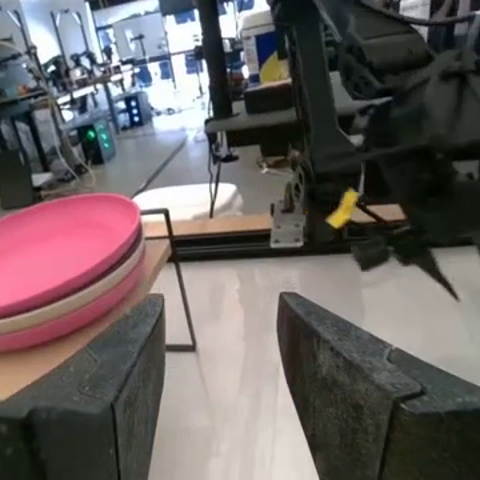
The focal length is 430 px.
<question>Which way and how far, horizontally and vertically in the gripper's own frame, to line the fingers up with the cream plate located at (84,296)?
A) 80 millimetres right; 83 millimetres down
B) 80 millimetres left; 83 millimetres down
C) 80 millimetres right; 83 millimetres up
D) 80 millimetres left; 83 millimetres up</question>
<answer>B</answer>
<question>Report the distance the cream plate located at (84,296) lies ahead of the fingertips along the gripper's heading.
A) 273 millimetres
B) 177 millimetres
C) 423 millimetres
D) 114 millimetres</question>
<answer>B</answer>
